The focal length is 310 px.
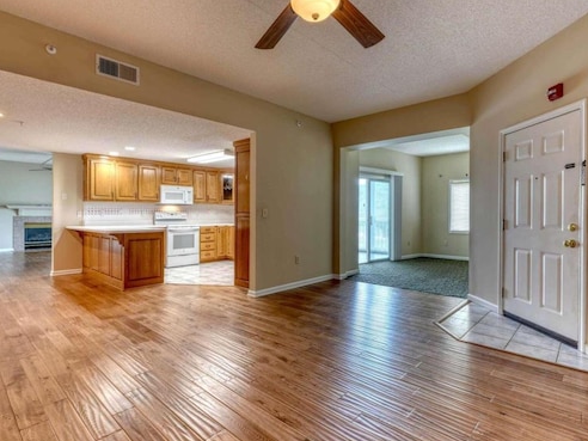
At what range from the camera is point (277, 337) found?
298 centimetres

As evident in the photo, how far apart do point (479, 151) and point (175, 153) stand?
515 centimetres

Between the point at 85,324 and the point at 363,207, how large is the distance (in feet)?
19.2

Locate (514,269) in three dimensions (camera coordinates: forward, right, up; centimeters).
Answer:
(349, 241, -53)

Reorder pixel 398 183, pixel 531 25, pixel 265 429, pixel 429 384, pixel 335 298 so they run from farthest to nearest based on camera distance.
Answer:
1. pixel 398 183
2. pixel 335 298
3. pixel 531 25
4. pixel 429 384
5. pixel 265 429

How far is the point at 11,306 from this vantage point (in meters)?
3.85

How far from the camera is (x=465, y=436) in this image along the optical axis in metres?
1.68

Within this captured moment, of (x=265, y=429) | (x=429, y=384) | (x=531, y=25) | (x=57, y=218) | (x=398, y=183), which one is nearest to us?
(x=265, y=429)

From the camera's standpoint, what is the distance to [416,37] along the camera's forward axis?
2.80m

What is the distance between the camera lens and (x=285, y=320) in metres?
3.44

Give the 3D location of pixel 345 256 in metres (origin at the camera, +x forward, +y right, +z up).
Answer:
(5.74, 0.94, -0.65)

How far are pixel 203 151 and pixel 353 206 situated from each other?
9.81ft

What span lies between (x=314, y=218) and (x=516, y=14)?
11.6 feet

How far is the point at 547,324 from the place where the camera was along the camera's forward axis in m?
3.06

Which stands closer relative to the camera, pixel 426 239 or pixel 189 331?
pixel 189 331

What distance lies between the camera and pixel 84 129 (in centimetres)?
419

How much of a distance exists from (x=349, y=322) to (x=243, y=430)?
1.94 meters

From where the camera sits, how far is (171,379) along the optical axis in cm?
222

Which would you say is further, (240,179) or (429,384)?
(240,179)

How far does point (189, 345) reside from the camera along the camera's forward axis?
278cm

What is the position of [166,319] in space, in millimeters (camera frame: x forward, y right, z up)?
(3445, -1418, -1097)

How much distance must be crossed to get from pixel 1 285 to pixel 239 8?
5708 millimetres

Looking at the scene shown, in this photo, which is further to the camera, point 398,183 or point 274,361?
point 398,183
